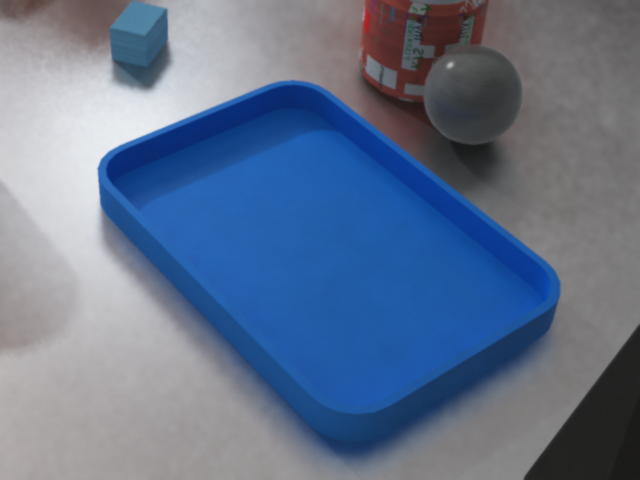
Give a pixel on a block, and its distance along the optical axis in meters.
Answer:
(139,34), 0.865 meters

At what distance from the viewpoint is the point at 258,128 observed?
834mm

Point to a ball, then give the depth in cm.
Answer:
(473, 94), 79.3 cm

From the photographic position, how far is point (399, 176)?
801 mm

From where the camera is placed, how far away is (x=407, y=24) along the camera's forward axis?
0.825 m

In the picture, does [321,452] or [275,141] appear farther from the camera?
[275,141]

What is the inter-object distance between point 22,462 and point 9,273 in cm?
13.9

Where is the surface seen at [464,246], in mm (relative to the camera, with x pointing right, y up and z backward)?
(89, -4, -759)

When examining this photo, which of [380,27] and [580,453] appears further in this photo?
[380,27]

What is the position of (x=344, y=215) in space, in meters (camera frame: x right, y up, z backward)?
(0.015, 0.015, -0.774)

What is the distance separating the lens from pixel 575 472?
628 mm

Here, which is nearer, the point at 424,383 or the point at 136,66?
the point at 424,383

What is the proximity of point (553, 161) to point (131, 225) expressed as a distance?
0.290m

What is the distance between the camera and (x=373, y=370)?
68.0 cm

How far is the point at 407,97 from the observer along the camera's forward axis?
863mm

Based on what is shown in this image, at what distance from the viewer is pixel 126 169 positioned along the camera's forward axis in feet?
2.590

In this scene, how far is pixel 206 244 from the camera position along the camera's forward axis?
0.746m

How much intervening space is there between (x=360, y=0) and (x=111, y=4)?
0.194 metres

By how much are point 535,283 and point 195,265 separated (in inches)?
7.99
